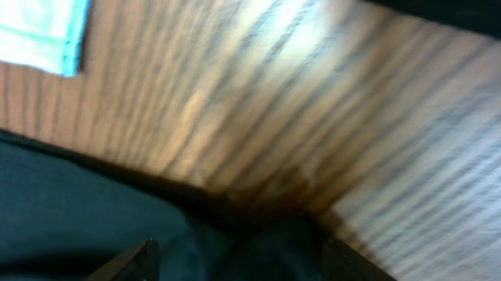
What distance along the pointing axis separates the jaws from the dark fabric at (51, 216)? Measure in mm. 64 mm
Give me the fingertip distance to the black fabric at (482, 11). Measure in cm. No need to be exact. 9 cm
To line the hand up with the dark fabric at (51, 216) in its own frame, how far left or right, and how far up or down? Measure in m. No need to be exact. left by 0.11 m; down by 0.04 m
